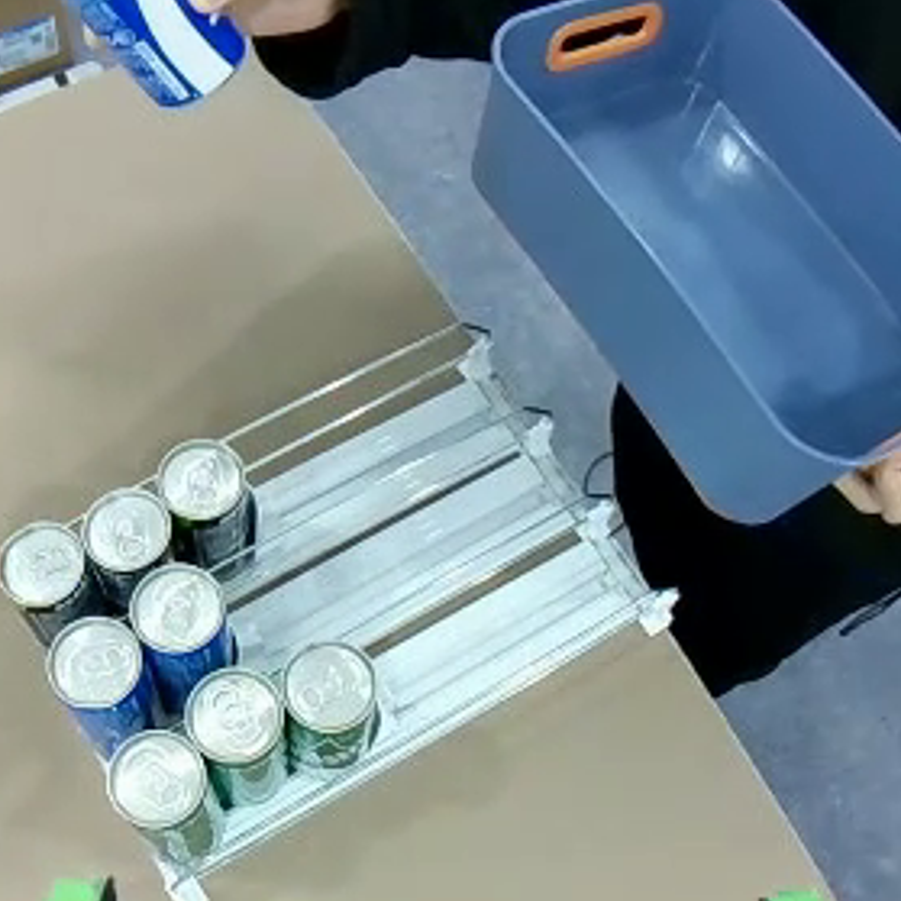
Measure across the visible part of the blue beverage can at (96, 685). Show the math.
True size ≈ 4.7 cm
Edge pixels: (68, 705), (140, 656)
Size in pixels = √((140 - 68)² + (705 - 656)²) = 87 px
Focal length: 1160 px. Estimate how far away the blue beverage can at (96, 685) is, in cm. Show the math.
Depth = focal length · true size / size in pixels = 1160 · 4.7 / 87 = 62.7 cm
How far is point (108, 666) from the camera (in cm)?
60.2
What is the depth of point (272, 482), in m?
0.801
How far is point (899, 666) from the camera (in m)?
1.808
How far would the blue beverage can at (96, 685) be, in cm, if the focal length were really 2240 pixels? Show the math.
Depth = focal length · true size / size in pixels = 2240 · 4.7 / 87 = 121.0 cm
